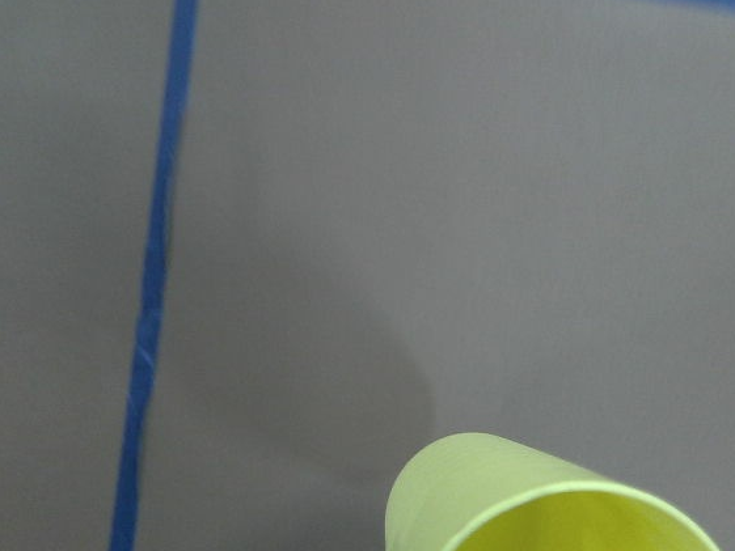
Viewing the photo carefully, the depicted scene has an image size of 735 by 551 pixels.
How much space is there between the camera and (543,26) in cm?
30.0

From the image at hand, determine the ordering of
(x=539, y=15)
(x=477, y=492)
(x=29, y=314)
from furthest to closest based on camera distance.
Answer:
1. (x=539, y=15)
2. (x=29, y=314)
3. (x=477, y=492)

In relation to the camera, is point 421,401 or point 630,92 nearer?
point 421,401

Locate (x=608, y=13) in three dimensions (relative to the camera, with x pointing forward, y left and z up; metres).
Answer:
(0.304, -0.120, 0.130)

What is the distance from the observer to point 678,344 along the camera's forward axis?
29.9 cm

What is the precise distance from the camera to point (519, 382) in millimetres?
290

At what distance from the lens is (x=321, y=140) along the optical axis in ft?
0.944

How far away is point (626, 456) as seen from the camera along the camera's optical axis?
0.291m

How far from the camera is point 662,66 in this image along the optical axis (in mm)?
309

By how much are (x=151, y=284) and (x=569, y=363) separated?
7.80 inches

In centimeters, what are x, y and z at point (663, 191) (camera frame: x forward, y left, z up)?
(30.7, -14.7, 4.2)

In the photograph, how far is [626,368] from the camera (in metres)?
0.295

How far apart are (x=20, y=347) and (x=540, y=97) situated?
0.881 ft

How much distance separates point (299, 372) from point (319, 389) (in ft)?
0.039

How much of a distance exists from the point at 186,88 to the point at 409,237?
124 millimetres

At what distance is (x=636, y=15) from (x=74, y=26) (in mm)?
270

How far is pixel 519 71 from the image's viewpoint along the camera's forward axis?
298mm

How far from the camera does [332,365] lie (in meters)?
0.281

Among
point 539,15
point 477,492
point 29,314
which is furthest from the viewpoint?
point 539,15

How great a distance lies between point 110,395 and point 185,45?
0.163m

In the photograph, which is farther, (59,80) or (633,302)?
(633,302)

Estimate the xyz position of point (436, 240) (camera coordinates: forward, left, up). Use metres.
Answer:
(0.294, -0.033, 0.017)
